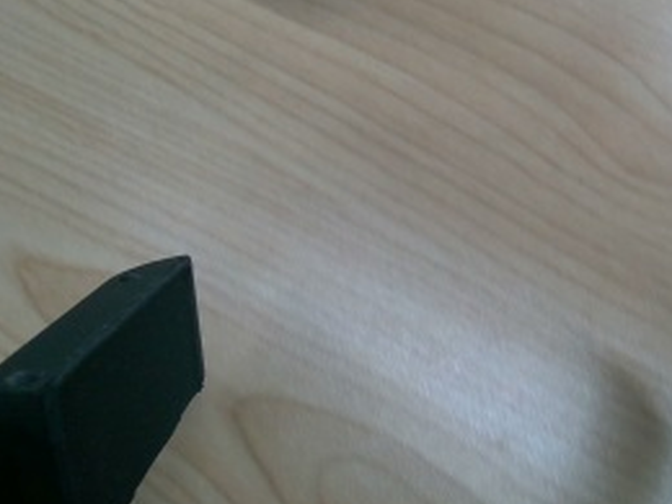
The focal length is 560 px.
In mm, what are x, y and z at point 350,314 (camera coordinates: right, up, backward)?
(3, -13, -115)

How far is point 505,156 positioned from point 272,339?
6.9 cm

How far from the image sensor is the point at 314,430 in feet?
0.341

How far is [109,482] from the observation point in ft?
0.227

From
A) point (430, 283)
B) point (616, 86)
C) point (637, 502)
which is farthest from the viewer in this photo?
point (616, 86)

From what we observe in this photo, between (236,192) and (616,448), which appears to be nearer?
(616,448)

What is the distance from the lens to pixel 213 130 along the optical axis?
5.52 inches

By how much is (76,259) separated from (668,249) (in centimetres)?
12.8

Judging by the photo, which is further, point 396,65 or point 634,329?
point 396,65

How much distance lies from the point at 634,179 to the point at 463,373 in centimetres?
6.5

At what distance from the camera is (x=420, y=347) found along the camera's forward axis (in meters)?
0.110

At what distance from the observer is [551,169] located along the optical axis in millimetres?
129

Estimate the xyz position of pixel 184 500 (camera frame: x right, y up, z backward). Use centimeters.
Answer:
(-2.5, -4.3, -10.0)

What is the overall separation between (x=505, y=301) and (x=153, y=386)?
6.9cm

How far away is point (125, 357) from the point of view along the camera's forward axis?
0.072 m

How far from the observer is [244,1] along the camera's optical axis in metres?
0.163

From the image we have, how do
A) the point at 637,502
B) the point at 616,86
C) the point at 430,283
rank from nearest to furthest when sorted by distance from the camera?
the point at 637,502
the point at 430,283
the point at 616,86

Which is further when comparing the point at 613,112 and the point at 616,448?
the point at 613,112

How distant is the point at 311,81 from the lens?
0.147 m

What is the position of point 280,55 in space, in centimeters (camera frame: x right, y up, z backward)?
(-1.4, 5.2, -15.2)

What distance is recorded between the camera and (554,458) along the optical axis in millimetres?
98

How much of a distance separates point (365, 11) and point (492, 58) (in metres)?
0.039

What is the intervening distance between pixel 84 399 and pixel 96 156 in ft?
0.287
